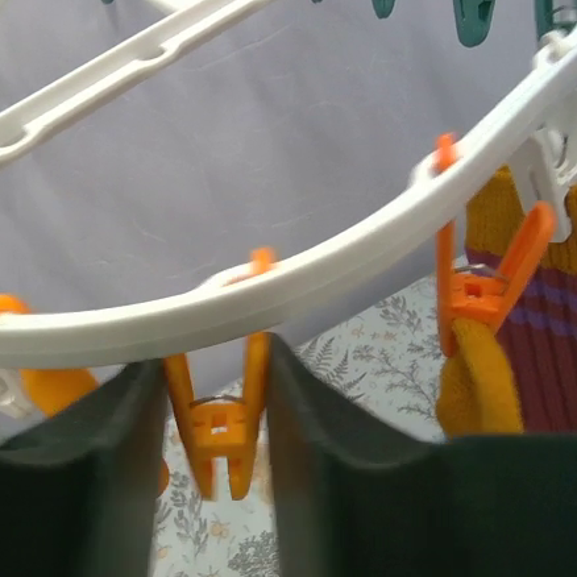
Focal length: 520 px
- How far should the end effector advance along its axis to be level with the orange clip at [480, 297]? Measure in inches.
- 0.6 in
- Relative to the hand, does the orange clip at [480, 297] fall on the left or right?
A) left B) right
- B
